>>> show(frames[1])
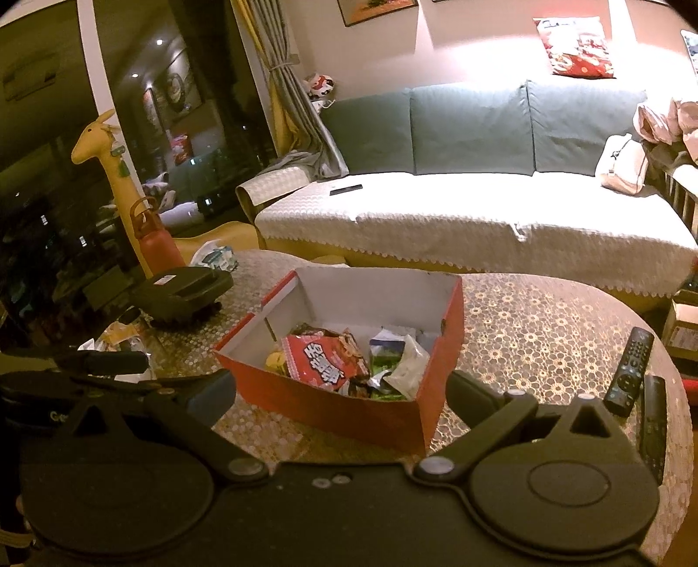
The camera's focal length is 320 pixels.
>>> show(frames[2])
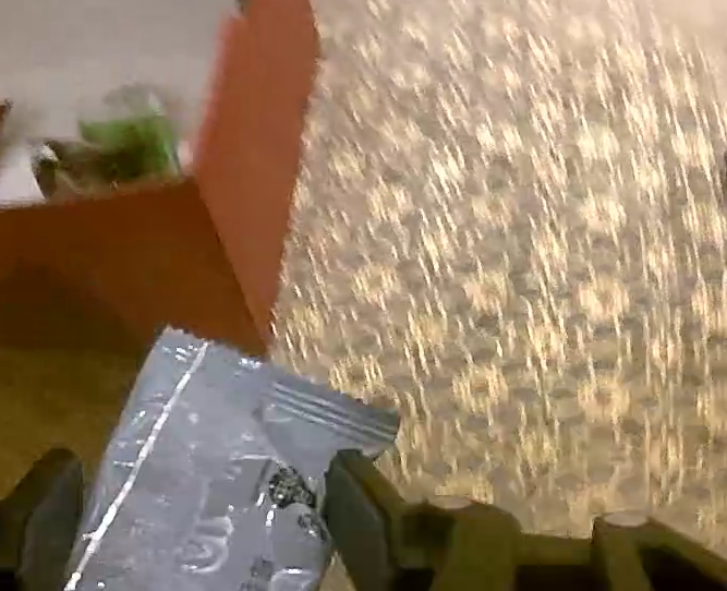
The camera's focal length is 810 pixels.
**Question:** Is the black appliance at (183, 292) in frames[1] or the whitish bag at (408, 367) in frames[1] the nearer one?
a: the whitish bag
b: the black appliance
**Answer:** a

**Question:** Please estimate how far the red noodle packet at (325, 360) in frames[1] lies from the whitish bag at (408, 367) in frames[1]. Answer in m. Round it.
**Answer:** 0.1 metres.

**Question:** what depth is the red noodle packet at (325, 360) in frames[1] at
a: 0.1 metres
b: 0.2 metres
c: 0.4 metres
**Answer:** c

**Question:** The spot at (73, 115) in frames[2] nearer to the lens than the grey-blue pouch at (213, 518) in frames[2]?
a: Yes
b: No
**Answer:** b

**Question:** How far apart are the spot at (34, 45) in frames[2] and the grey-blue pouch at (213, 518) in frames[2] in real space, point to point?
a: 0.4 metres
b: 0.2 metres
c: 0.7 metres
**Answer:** a

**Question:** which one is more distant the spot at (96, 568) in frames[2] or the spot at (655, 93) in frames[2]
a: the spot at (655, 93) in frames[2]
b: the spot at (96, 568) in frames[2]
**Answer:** a

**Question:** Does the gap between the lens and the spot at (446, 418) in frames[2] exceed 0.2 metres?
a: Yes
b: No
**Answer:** a

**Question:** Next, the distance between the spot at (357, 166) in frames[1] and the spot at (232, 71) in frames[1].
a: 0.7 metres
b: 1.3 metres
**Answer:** b

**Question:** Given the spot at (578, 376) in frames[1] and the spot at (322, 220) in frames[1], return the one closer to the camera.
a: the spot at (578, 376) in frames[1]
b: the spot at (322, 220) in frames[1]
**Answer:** a

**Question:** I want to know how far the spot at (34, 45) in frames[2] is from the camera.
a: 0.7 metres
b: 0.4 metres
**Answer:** b

